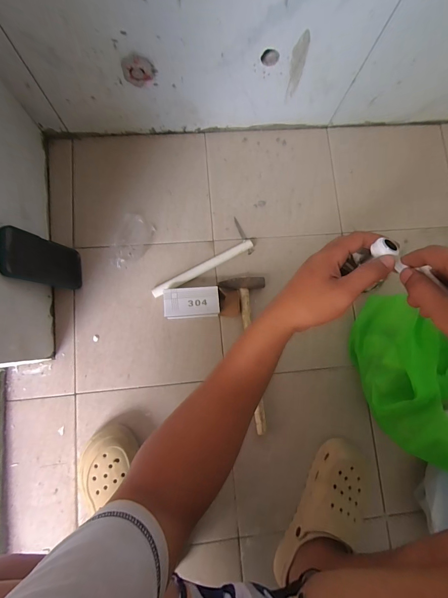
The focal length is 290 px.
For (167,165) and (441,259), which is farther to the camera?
(167,165)

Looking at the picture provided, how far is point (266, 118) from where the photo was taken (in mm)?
656

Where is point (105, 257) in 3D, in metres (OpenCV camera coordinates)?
(-0.248, -0.086, 0.614)

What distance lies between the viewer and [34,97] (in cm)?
54.0

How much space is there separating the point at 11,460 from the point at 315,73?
923 millimetres

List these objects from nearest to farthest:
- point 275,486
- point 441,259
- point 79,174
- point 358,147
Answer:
1. point 441,259
2. point 275,486
3. point 79,174
4. point 358,147

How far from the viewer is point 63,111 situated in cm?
58.0

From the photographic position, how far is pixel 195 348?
24.19 inches

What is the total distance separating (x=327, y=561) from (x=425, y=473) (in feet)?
0.888

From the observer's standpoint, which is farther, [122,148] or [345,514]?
[122,148]

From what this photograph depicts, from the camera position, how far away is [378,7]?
460 millimetres

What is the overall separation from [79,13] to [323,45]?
38.9 cm

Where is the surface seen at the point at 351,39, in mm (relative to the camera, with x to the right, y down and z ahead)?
(218, -444, 503)

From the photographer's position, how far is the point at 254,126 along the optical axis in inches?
26.97

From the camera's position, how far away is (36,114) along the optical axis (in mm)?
581

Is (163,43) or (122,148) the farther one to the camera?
(122,148)

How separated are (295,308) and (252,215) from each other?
418mm

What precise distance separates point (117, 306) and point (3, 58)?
0.439 metres

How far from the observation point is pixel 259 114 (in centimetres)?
64.2

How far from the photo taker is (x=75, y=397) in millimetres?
579

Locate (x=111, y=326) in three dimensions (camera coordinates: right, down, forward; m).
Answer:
(-0.232, 0.056, 0.605)

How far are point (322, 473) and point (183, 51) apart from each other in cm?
78.3

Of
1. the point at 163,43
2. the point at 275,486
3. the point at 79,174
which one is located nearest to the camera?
the point at 163,43
